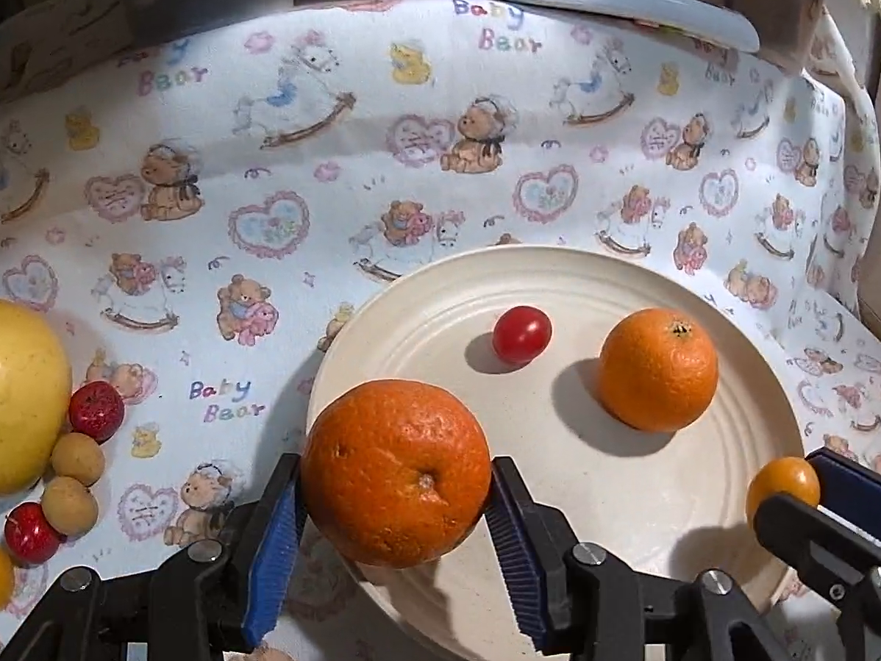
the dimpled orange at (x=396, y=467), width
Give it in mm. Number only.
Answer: 45
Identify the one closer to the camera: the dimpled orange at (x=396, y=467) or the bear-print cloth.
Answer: dimpled orange
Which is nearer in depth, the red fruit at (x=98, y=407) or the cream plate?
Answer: cream plate
